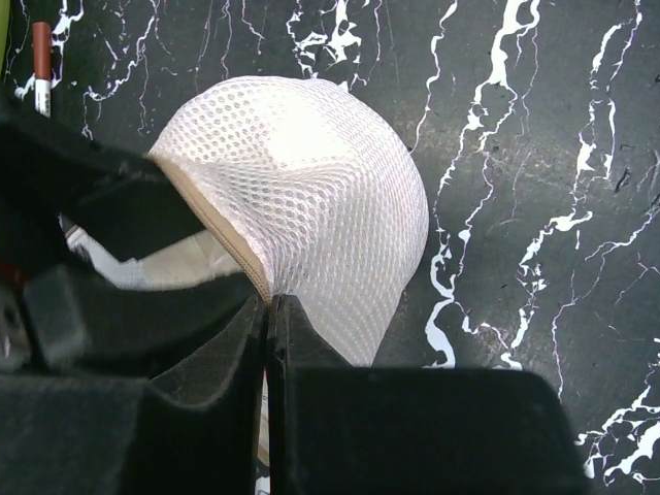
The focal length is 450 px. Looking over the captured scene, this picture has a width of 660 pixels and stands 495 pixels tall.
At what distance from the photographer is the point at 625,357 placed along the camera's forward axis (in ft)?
0.909

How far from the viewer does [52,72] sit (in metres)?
0.333

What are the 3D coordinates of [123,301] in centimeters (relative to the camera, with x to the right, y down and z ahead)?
(-5.7, 1.5, 11.8)

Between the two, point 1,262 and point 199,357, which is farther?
point 1,262

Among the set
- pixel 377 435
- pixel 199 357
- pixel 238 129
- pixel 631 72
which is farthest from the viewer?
pixel 631 72

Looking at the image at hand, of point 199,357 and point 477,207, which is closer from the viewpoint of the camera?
point 199,357

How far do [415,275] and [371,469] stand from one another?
0.884 feet

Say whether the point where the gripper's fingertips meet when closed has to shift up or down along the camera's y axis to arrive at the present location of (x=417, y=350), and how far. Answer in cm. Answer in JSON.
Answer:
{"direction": "down", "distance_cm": 4.9}

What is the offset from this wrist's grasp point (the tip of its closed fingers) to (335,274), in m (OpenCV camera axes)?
(0.022, -0.007, 0.038)

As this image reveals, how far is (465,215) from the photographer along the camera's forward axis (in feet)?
0.938

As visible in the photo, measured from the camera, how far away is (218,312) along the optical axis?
0.148m

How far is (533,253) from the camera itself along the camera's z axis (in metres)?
0.281

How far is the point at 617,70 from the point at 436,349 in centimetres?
19.2

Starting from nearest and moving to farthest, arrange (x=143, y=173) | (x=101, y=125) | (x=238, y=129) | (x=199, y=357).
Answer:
(x=199, y=357) < (x=143, y=173) < (x=238, y=129) < (x=101, y=125)

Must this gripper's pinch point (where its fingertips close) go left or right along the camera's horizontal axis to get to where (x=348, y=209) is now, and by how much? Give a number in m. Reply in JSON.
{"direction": "right", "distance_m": 0.027}

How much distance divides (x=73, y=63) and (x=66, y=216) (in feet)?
0.778

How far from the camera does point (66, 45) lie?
328 mm

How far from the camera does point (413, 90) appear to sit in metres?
0.283

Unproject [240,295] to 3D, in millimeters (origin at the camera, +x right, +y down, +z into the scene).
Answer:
(-32, 17, 159)

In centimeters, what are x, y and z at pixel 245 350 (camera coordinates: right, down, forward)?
(-1.8, 2.2, 9.3)

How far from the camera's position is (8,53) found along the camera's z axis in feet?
1.111

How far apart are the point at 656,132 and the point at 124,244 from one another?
28.6cm

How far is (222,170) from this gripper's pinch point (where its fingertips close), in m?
0.060

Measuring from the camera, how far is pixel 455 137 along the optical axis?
0.282m

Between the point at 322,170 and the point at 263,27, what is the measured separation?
16.1cm

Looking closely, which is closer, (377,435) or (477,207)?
(377,435)

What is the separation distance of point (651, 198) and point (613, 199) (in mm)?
19
